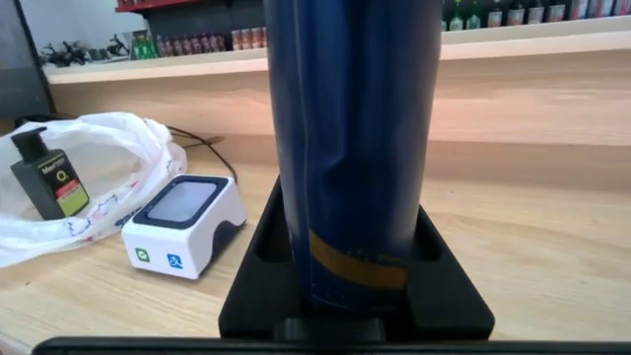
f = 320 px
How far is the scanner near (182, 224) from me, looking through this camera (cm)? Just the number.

33.5

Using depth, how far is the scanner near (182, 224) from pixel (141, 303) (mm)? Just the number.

92

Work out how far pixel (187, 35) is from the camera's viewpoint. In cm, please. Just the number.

226.0

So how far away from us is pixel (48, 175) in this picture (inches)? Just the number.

18.2

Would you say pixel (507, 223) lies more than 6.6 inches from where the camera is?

yep

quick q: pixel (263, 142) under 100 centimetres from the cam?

yep

